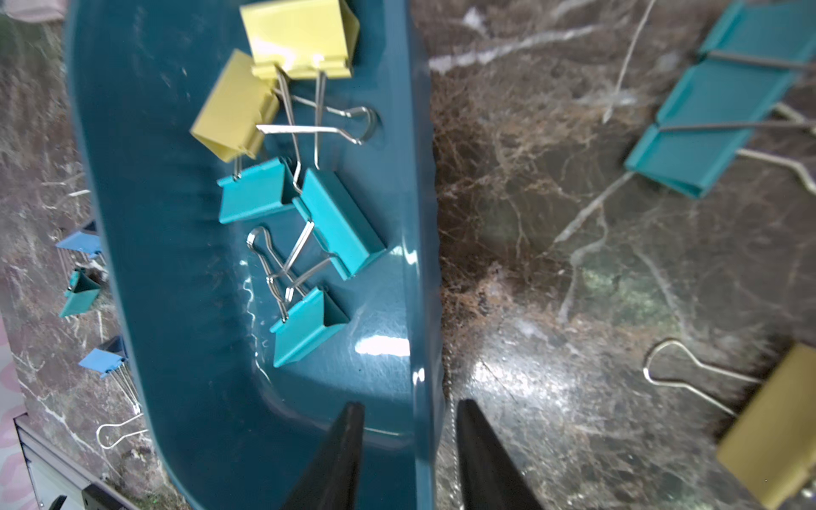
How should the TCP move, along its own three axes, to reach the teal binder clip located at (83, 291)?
Left by 314 mm, down by 64 mm and forward by 168 mm
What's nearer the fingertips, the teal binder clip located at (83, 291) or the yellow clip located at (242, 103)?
The yellow clip
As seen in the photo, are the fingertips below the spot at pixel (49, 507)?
No
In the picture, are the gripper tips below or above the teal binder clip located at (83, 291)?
Below
